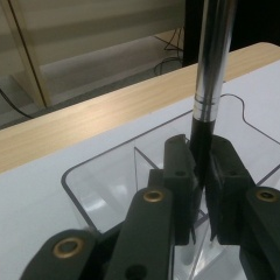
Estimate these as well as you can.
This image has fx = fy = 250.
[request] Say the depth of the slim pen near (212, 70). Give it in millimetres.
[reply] about 72 millimetres
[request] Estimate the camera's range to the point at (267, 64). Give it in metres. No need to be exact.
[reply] about 0.47 metres
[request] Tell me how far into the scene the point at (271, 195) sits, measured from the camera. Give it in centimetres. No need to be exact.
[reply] about 7 centimetres
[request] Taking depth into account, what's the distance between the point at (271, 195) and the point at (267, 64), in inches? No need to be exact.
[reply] about 19 inches
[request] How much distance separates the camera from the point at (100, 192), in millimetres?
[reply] about 141 millimetres
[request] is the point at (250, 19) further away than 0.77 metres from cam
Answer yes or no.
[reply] yes
